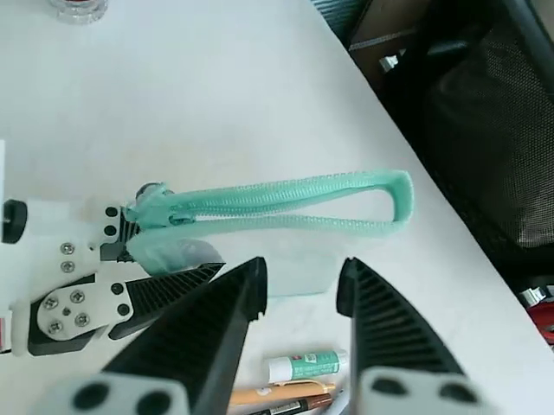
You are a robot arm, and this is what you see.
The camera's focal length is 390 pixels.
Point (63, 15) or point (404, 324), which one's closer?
Point (404, 324)
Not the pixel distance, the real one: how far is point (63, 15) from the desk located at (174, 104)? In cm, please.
14.3 centimeters
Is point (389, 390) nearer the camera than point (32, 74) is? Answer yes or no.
Yes
